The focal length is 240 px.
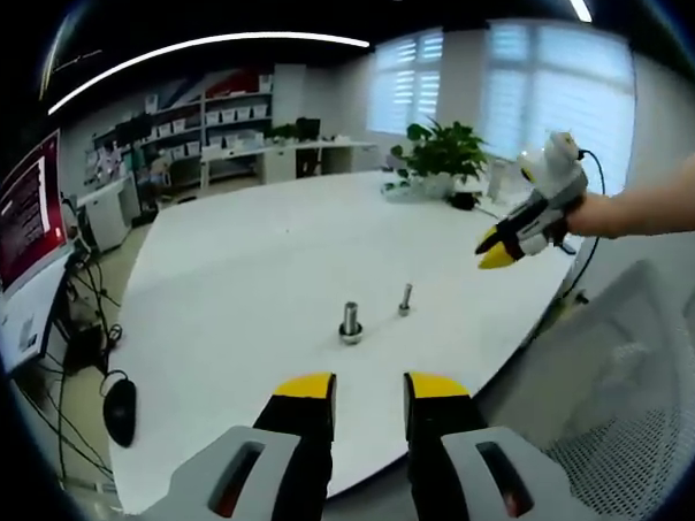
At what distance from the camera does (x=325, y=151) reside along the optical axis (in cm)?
373.2

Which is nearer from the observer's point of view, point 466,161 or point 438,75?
point 466,161

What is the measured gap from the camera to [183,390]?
255mm

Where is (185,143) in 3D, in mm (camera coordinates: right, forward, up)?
(-3377, 3771, 2407)

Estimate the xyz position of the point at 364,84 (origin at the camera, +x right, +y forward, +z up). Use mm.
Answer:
(241, 3683, 3295)

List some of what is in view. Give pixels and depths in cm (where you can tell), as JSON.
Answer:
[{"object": "white table", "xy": [270, 250], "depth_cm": 58.7}, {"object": "monitor", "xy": [29, 215]}, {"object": "potted plant", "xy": [443, 152], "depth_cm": 85.5}, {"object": "mouse", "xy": [119, 408]}]

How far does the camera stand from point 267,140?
9.962 ft

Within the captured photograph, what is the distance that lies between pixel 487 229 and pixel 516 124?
2.05 m

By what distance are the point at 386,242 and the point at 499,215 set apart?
618 millimetres

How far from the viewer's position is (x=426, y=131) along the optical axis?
89.0cm

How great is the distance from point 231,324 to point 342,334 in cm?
19.3

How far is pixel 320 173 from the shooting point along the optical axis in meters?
3.95

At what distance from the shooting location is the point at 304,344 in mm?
351

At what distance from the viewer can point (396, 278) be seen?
0.50 m

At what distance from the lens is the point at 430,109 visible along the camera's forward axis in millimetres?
2690

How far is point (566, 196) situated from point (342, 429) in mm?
375

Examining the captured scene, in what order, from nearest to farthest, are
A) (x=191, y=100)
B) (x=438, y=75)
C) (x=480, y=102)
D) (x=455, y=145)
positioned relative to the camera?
(x=455, y=145)
(x=480, y=102)
(x=438, y=75)
(x=191, y=100)

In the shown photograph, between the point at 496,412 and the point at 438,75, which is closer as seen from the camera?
the point at 496,412
